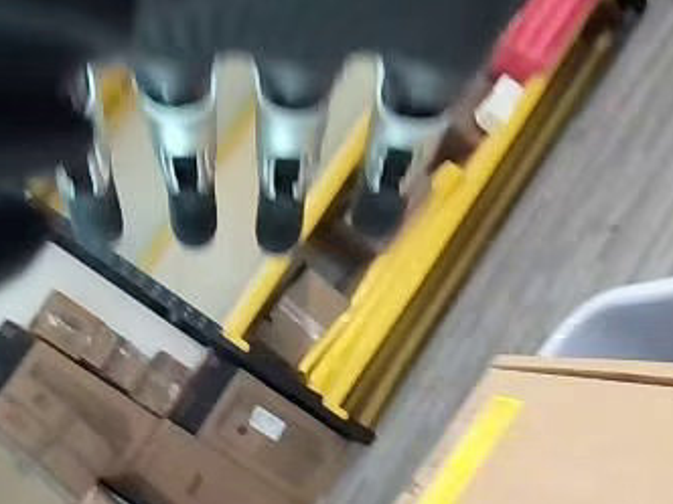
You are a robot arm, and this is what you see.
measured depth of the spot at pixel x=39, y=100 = 2.3 inches.
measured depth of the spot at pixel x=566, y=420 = 13.8 inches.
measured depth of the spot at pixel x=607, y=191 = 73.2 inches.
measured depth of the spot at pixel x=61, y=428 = 65.8 inches.
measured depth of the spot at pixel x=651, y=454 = 11.0 inches.
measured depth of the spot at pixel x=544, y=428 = 14.3 inches.
